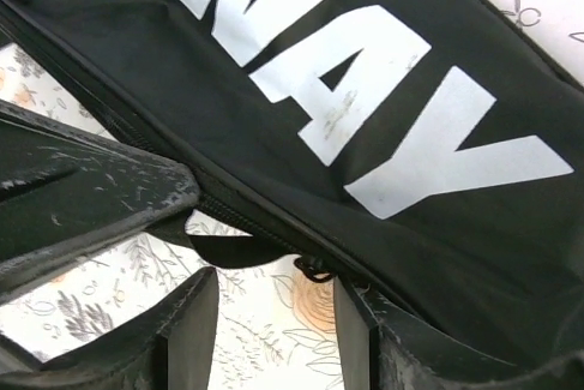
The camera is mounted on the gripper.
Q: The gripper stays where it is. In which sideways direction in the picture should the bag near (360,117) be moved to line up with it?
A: left
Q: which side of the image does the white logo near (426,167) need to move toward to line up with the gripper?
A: left
